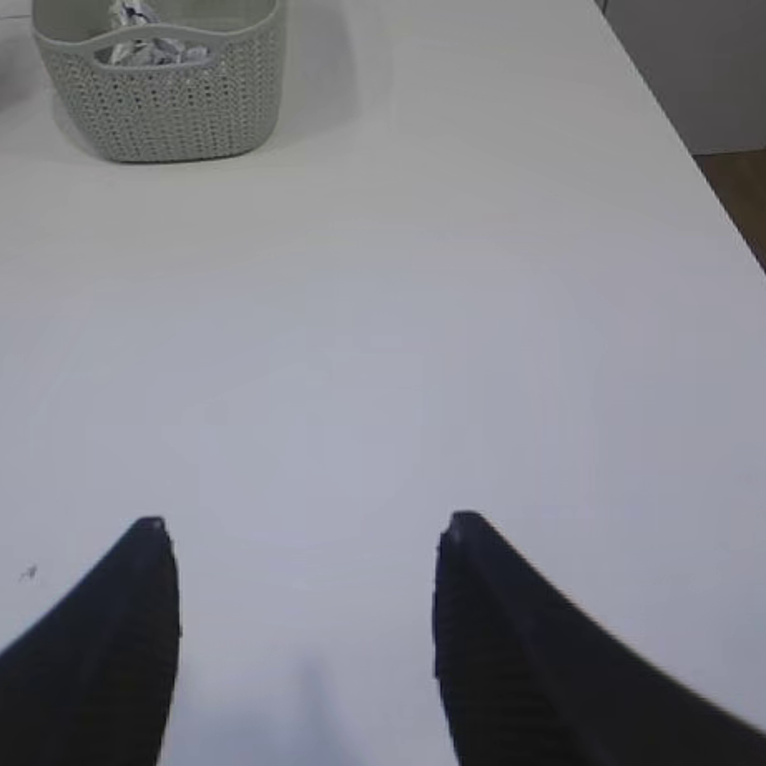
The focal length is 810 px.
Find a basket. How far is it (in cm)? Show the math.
Position in the image: (211, 107)
Endpoints: (54, 81), (281, 81)
Apparent size = 281 - 54 = 227 px
Real size: about 13.7 cm
Distance from the camera = focal length * real size / apparent size = 810 * 13.7 / 227 = 48.9 cm
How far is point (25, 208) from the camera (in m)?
0.52
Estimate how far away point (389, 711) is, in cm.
31.7
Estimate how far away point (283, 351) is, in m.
0.43
